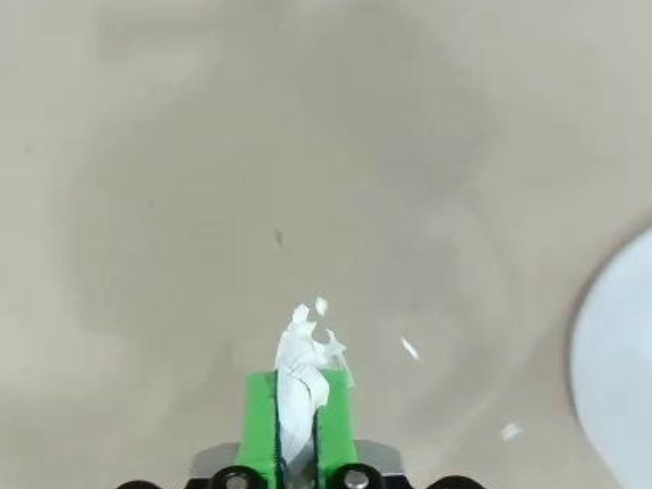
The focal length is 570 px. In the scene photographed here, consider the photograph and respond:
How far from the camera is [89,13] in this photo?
156mm

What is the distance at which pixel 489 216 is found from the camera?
0.198 meters

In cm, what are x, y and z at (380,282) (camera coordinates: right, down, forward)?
(1.9, 1.3, 20.2)

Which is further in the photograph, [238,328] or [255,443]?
[238,328]

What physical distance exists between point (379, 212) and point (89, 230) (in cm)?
9.7

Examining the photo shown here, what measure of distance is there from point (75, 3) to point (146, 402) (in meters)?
0.145

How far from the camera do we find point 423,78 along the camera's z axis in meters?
0.177

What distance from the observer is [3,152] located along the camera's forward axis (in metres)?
0.168

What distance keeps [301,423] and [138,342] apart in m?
0.094

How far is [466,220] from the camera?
0.197m

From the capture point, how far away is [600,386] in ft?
0.662

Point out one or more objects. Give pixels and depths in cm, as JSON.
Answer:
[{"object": "brown tabletop", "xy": [83, 201], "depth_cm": 17.8}, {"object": "small crumpled white paper wad", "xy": [304, 361], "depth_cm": 13.9}]

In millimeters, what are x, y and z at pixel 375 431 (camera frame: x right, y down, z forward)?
(20, 76, 227)

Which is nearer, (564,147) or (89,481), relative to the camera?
(564,147)

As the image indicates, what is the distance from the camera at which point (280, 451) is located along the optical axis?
125 millimetres

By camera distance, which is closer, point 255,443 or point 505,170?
point 255,443

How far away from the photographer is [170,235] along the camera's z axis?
186mm

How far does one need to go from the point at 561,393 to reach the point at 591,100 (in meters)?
0.126
